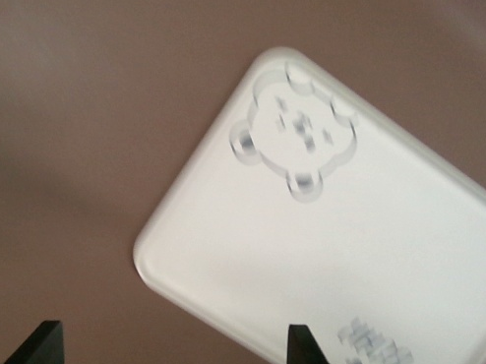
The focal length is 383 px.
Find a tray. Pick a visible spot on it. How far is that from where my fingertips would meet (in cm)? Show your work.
Where the fingertips would meet: pixel (176, 345), depth ≈ 16.4 cm
Tray: pixel (345, 257), depth ≈ 39.0 cm
Ahead = object depth - fingertip depth = 39.0 - 16.4 = 22.6 cm
Right of the fingertips ≈ 16.0 cm
Down from the fingertips ≈ -0.5 cm
Total distance = √(ahead² + right² + down²) = √(22.6² + 16.0² + (-0.5)²) = 27.7 cm
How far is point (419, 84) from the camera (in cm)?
38.2
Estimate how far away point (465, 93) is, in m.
0.385
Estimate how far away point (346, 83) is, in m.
0.379
